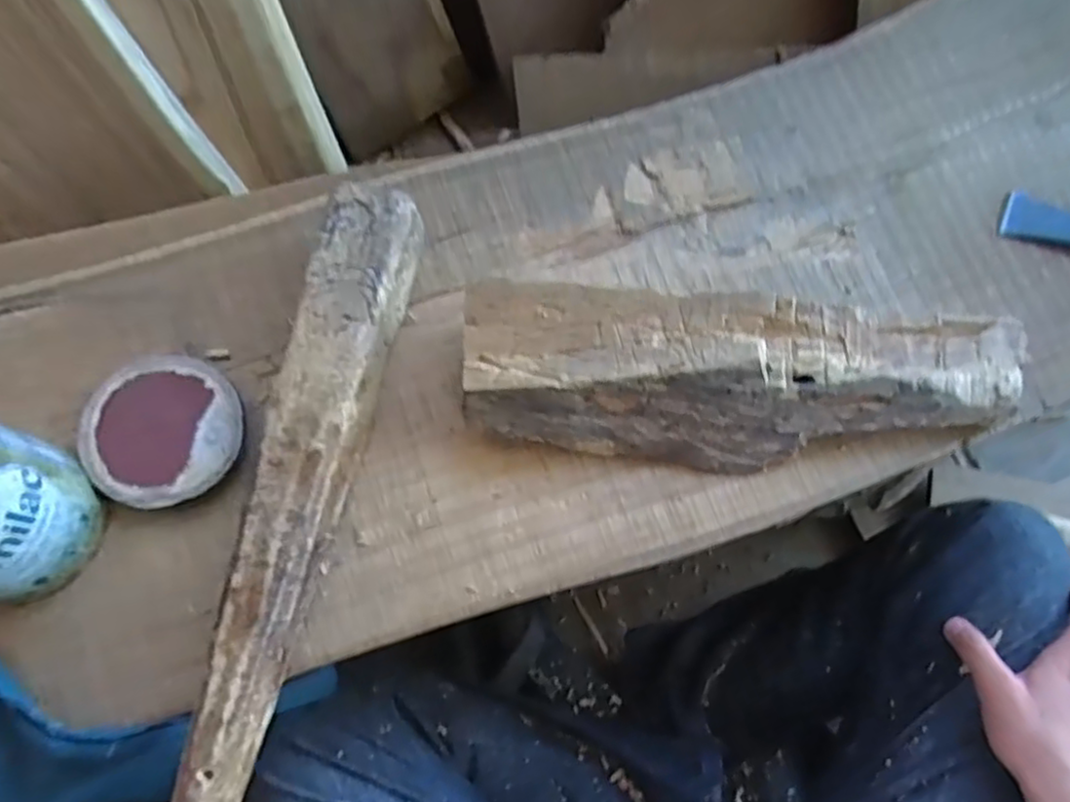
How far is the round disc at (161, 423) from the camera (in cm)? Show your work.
Edges: (77, 430), (245, 430)
Physical size ~ 10.4 cm
Size in the image = 245 - 77 = 168 px
Focal length ~ 690 px
Distance from the camera = focal length * physical size / size in the image = 690 * 10.4 / 168 = 42.7 cm
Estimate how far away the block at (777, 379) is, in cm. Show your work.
Edges: (463, 368), (1019, 400)
Physical size ~ 35.4 cm
Size in the image = sqrt((1019 - 463)**2 + (400 - 368)**2) = 557 px
Distance from the camera = focal length * physical size / size in the image = 690 * 35.4 / 557 = 43.9 cm
